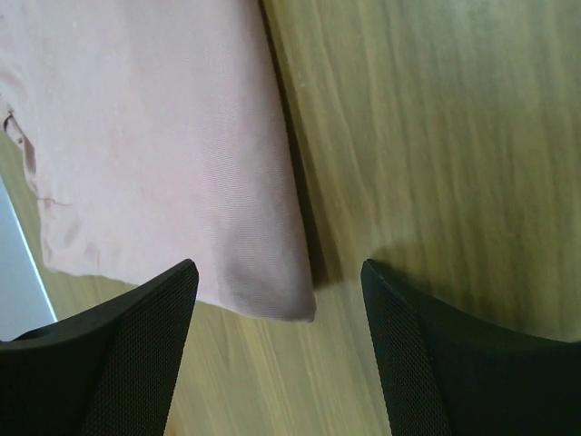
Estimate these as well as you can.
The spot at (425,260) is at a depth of 5 inches.
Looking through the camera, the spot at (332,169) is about 6 inches away.
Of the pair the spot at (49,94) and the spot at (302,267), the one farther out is the spot at (49,94).
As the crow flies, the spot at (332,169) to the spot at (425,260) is 2 inches.
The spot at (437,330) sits 3 inches from the camera.
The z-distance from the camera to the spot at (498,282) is 5 inches.
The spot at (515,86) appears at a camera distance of 4 inches.
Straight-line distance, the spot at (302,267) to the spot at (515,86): 4 inches.
